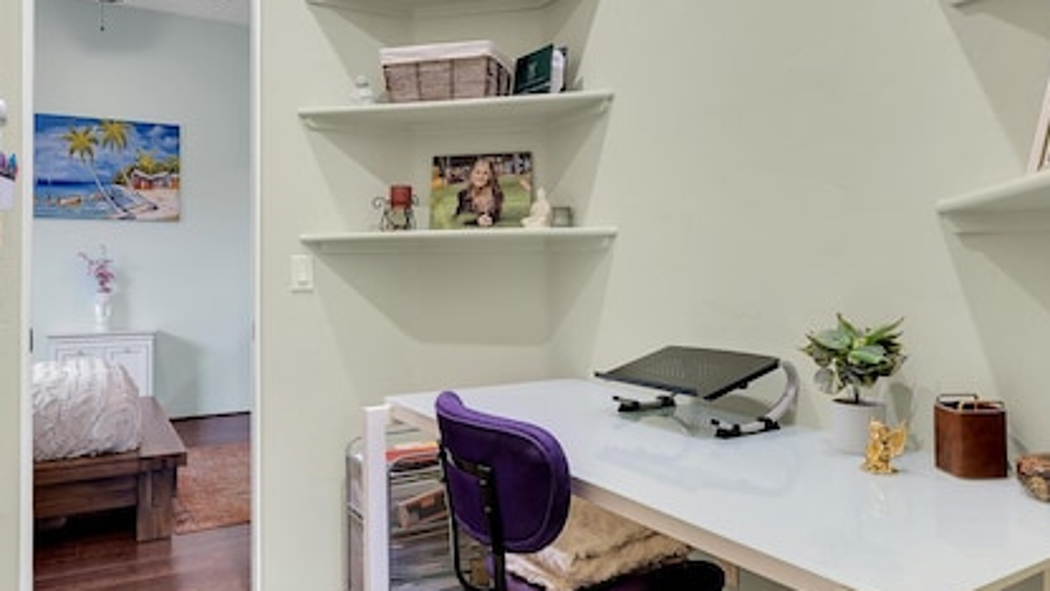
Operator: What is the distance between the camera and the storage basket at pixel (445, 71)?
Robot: 2.42m
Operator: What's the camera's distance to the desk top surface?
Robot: 1.37m
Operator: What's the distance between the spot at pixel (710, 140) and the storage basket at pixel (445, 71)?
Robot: 0.81m
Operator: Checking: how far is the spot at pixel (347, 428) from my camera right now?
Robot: 2.60m
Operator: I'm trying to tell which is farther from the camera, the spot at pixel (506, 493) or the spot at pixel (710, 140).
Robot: The spot at pixel (710, 140)
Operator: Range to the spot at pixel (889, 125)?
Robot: 1.67m
